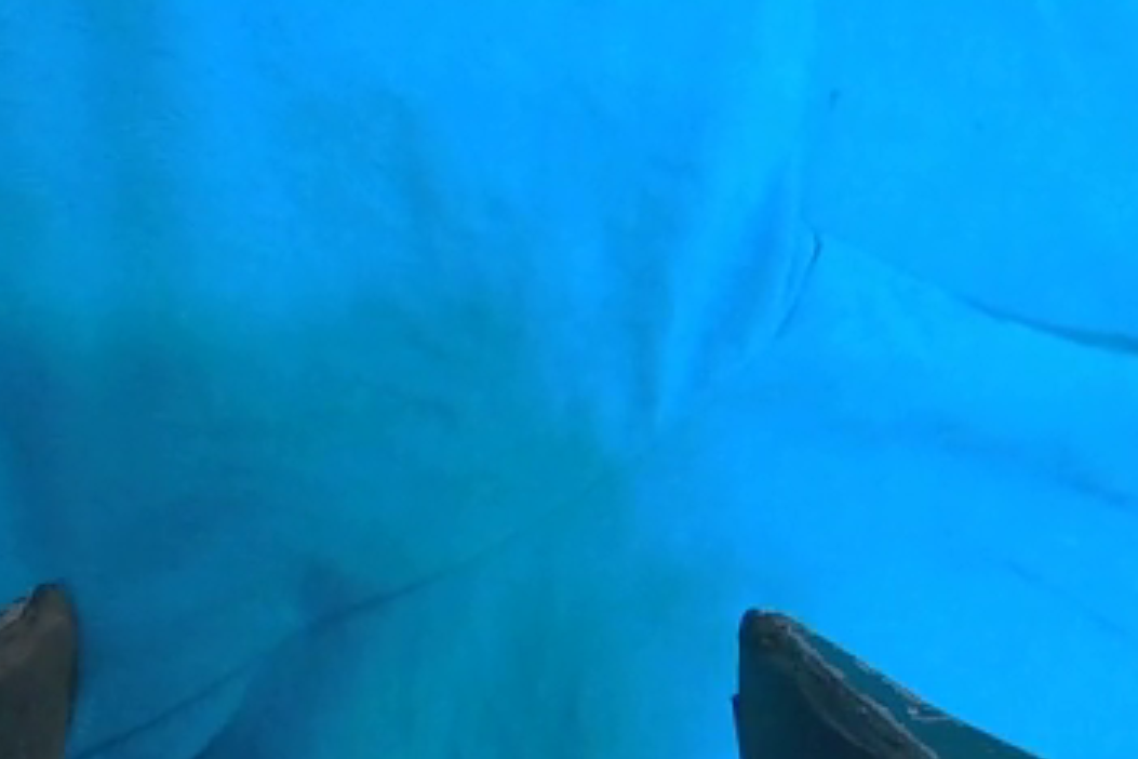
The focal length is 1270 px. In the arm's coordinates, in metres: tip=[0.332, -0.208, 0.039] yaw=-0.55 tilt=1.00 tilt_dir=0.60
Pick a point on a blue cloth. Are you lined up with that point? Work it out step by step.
Blue cloth: at (449, 199)
Going straight down, the gripper lands at: (312, 613)
Gap right in the image ~ 0.017 m
Gap up in the image ~ 0.056 m
Image right, in the arm's axes = (cos(yaw), sin(yaw)) = (cos(-0.55), sin(-0.55)) = (0.853, -0.523)
Image up, in the arm's axes = (-sin(yaw), cos(yaw)) = (0.523, 0.853)
Move = gap right * image right + gap up * image up = 0.017 * (0.853, -0.523) + 0.056 * (0.523, 0.853) = (0.044, 0.039) m
New position = tip + move = (0.332, -0.208) + (0.044, 0.039) = (0.376, -0.169) m
Distance to move = sqrt(0.044**2 + 0.039**2) = 0.059 m
Lined up (within 0.02 m)? 0.059 >= 0.02, so no
